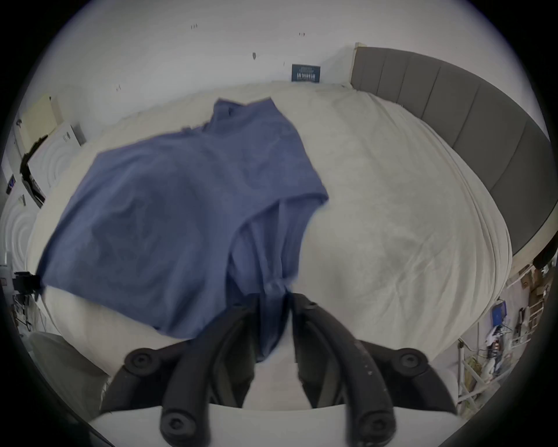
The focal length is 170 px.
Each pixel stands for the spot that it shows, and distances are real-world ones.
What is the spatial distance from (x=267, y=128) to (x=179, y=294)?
27.5 cm

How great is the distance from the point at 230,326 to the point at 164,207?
0.569 feet

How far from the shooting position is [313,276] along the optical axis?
0.463ft

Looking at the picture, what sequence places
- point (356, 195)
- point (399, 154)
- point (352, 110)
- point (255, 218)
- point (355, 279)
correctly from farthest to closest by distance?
point (352, 110) > point (399, 154) > point (356, 195) > point (255, 218) > point (355, 279)

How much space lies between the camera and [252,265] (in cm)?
14.3

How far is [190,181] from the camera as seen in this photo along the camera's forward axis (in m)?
0.190

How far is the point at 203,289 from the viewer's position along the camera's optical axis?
128 millimetres

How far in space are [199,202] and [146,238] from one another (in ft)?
0.261

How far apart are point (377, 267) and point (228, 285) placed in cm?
14.3

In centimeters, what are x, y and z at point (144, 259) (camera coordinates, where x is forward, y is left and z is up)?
(13.6, 14.5, -3.8)

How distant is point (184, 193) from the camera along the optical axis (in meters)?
0.182

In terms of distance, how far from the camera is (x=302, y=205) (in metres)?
0.181

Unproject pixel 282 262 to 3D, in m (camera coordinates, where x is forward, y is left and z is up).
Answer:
(0.146, -0.003, -0.035)

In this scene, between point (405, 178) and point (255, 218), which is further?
point (405, 178)

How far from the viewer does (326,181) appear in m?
0.206

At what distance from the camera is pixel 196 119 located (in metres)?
0.330

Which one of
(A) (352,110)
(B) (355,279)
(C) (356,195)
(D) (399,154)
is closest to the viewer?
(B) (355,279)

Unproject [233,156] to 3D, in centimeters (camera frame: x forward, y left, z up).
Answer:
(21.7, 6.5, 9.6)

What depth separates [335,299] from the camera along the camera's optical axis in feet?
0.422

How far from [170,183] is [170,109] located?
1.833 feet

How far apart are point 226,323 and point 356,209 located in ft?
0.573

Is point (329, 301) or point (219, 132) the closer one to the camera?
point (329, 301)

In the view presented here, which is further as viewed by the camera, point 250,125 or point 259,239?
point 250,125
